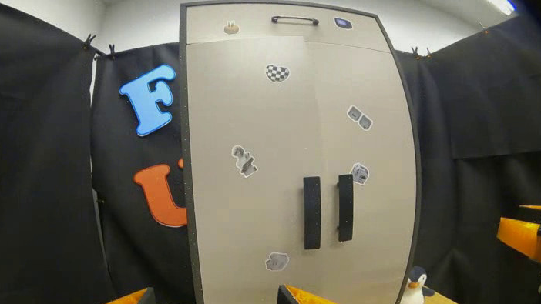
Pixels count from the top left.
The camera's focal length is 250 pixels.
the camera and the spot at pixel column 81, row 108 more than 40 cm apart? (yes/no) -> yes
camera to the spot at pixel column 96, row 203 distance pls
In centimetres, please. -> 85.9 cm
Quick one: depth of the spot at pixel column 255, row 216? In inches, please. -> 17.1 in
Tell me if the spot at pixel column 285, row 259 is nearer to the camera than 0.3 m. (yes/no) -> no
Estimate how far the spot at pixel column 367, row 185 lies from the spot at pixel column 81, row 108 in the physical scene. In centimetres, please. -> 107.6 cm
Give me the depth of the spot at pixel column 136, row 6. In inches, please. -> 56.3 in
